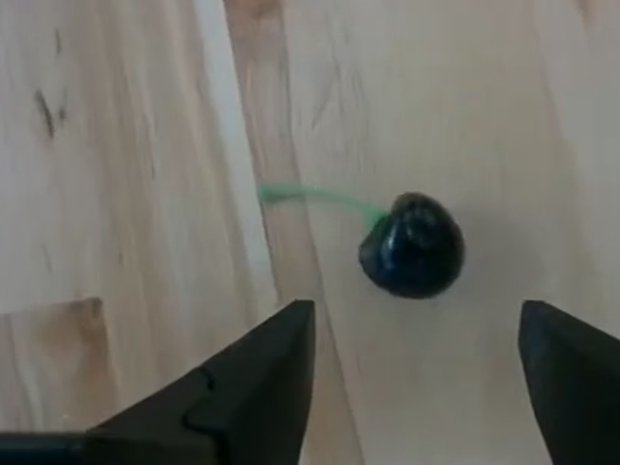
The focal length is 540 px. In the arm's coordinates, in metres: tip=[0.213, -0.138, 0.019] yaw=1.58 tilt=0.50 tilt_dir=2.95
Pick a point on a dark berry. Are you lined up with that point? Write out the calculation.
Dark berry: pixel (413, 244)
Spot straight below the gripper: (402, 324)
Error right in the image ≈ 0.000 m
Error up in the image ≈ 0.020 m
Image right, in the arm's axes = (cos(yaw), sin(yaw)) = (cos(1.58), sin(1.58)) = (-0.009, 1.000)
Image up, in the arm's axes = (-sin(yaw), cos(yaw)) = (-1.000, -0.009)
Move = error right · image right + error up · image up = 0.000 · (-0.009, 1.000) + 0.020 · (-1.000, -0.009) = (-0.020, 0.000) m
New position = tip + move = (0.213, -0.138) + (-0.020, 0.000) = (0.193, -0.138) m
Length of the move = √((-0.020)² + 0.000²) = 0.02000 m
Lined up (within 0.02 m)? 0.02000 ≥ 0.02, so no
